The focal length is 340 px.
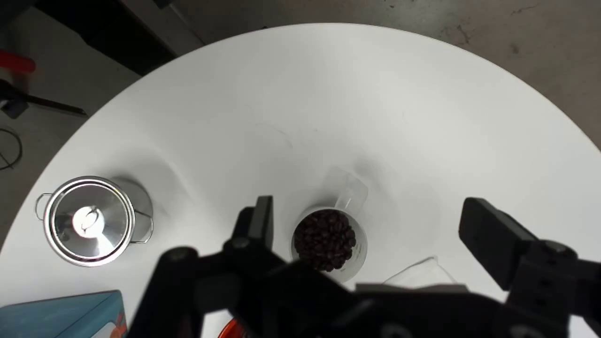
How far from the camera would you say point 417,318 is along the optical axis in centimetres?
8.5

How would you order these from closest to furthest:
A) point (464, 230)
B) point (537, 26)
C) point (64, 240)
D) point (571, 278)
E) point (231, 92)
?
point (571, 278)
point (464, 230)
point (64, 240)
point (231, 92)
point (537, 26)

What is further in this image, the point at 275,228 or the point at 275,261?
the point at 275,228

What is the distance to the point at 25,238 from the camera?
1.480 feet

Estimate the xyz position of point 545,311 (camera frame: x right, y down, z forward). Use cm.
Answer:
(5.8, 3.4, 8.2)

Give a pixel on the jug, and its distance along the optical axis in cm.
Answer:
[359,251], 41.9 cm

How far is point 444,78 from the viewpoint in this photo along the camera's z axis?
1.494 ft

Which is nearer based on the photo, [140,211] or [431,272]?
[140,211]

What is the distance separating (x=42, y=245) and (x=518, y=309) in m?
0.54

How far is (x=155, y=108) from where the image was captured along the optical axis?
0.45m

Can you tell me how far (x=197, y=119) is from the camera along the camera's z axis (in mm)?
451

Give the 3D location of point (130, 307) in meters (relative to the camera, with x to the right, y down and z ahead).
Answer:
(-0.225, 0.184, 0.459)

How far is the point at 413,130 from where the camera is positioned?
0.46 metres

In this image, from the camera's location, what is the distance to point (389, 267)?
0.46m

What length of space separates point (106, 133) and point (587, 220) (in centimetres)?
65.3

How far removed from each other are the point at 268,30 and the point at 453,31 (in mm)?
982

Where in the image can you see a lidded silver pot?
[93, 220]

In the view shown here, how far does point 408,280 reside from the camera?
46.0 centimetres

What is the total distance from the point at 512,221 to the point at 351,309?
3.60 inches

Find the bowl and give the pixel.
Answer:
[231,329]
